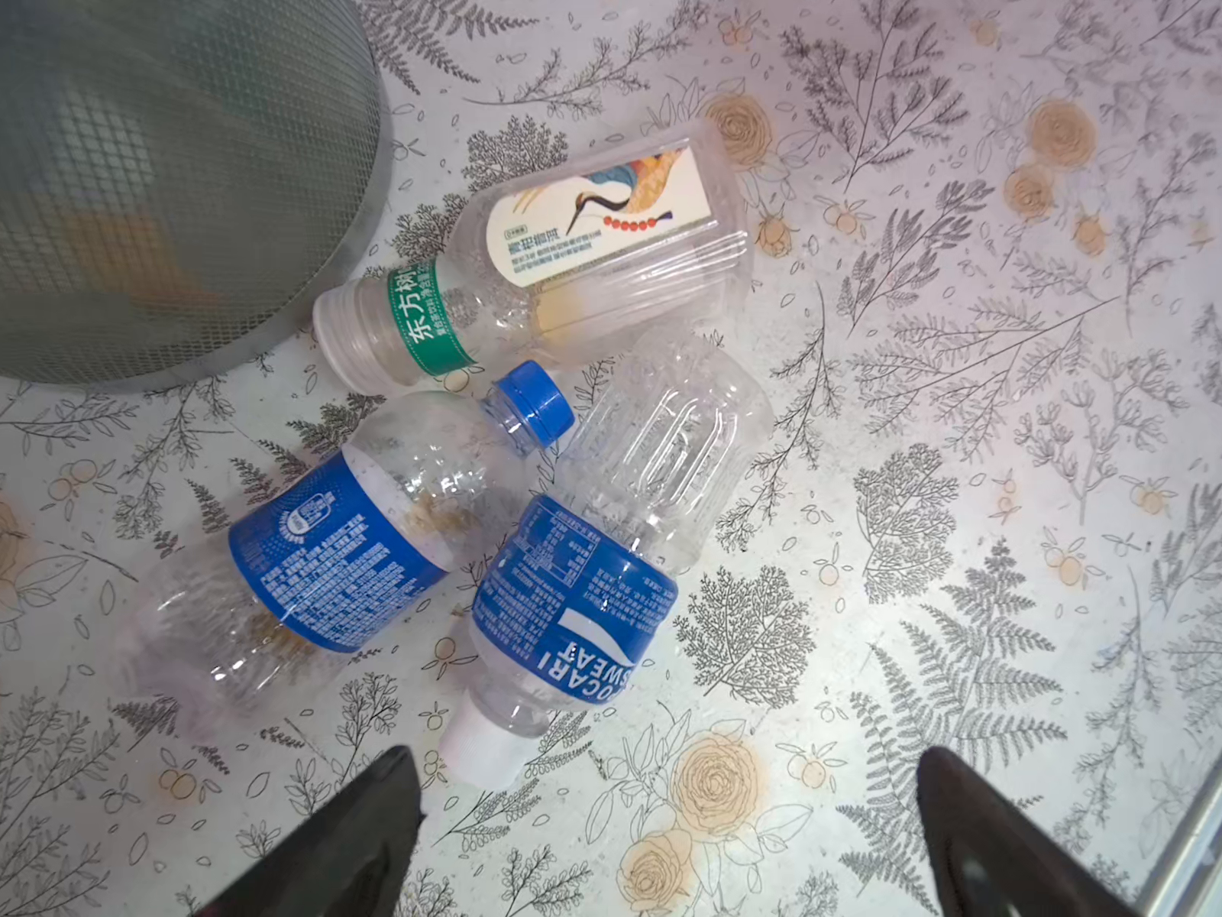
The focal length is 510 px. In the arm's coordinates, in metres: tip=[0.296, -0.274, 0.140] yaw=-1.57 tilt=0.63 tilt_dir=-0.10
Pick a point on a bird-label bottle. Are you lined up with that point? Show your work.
Bird-label bottle: at (596, 246)
Going straight down, the gripper lands at: (646, 660)
Gap right in the picture ~ -0.021 m
Gap up in the picture ~ 0.139 m
Picture right, in the arm's axes = (cos(yaw), sin(yaw)) = (cos(-1.57), sin(-1.57)) = (0.001, -1.000)
Picture up, in the arm's axes = (-sin(yaw), cos(yaw)) = (1.000, 0.001)
Move = gap right * picture right + gap up * picture up = -0.021 * (0.001, -1.000) + 0.139 * (1.000, 0.001) = (0.139, 0.021) m
Target = tip + move = (0.296, -0.274) + (0.139, 0.021) = (0.435, -0.253) m
Length of the move = sqrt(0.139**2 + 0.021**2) = 0.141 m
Lined up (within 0.02 m)? 0.141 >= 0.02, so no
